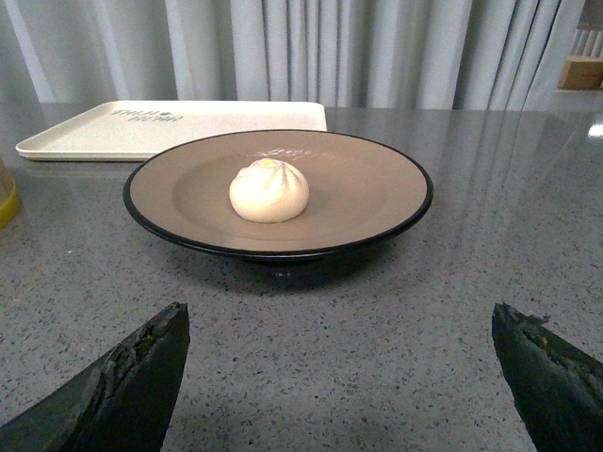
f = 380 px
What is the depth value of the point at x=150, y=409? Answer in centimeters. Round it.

Around 8 centimeters.

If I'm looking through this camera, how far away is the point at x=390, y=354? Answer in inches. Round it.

Looks like 8 inches.

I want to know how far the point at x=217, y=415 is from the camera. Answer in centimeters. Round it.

The depth is 16 centimeters.

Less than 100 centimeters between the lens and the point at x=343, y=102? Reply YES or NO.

YES

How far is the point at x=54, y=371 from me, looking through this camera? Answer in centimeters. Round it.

Roughly 18 centimeters.

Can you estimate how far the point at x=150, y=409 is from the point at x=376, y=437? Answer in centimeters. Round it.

Somewhere around 11 centimeters.

